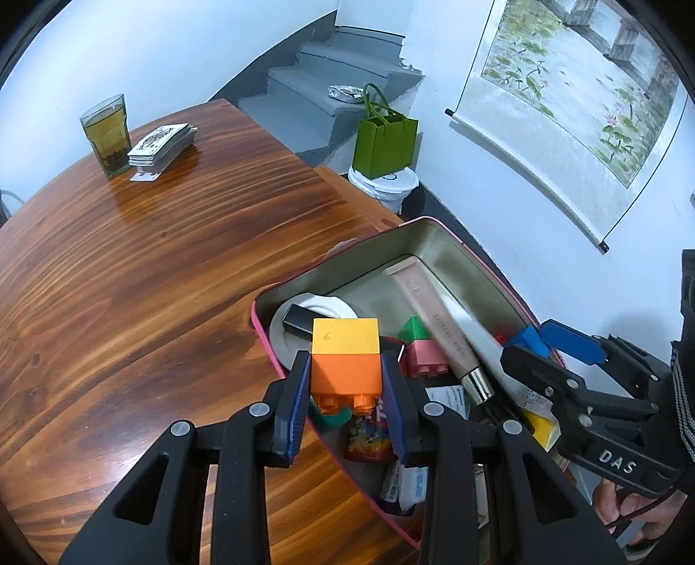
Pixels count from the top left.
1. In this picture, how far from the camera is the spot at pixel column 250, row 236? Reply in plain English.
Approximately 261 millimetres.
2. Depth-wise, the spot at pixel column 355, row 118 or the spot at pixel column 337, row 185: which comes first? Reply in plain English.
The spot at pixel column 337, row 185, it seems.
3. how far away is the spot at pixel column 317, row 126 from the camera in this shot
Reply in plain English.
Around 1089 millimetres.
4. What is the depth value of the spot at pixel column 254, row 190? Reply in plain English.
Somewhere near 301 millimetres.
5. Using depth, how far is the spot at pixel column 254, row 190 from the spot at pixel column 250, row 236? Reply in plain English.
It comes to 80 millimetres.
6. Which is the far one, the spot at pixel column 296, row 81 or the spot at pixel column 469, row 362? Reply in plain English.
My answer is the spot at pixel column 296, row 81.
